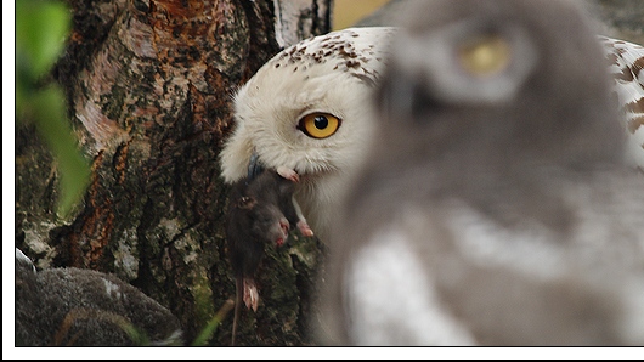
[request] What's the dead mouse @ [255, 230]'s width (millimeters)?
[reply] Something like 45 mm.
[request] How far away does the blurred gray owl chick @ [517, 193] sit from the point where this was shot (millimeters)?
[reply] Close to 623 mm.
